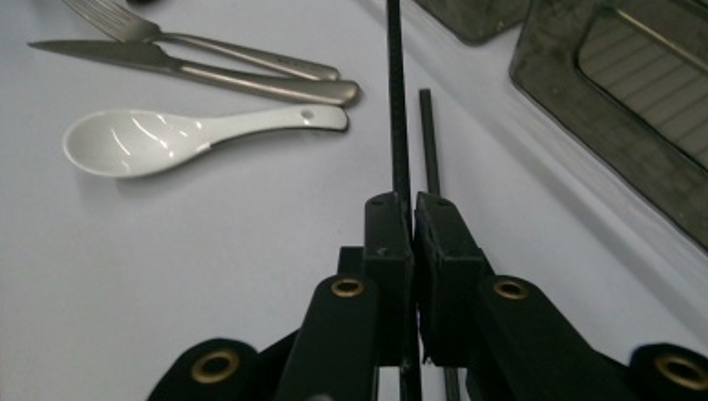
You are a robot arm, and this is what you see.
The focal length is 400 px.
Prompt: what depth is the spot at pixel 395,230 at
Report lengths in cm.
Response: 8 cm.

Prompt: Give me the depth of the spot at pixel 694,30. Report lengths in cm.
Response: The spot at pixel 694,30 sits about 12 cm away.

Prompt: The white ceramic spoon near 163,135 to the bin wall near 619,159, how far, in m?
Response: About 0.21 m.

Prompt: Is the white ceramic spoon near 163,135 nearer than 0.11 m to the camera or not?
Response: no

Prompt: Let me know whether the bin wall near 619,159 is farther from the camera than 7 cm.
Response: yes

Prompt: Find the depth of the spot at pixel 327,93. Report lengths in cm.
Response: It's about 21 cm away.

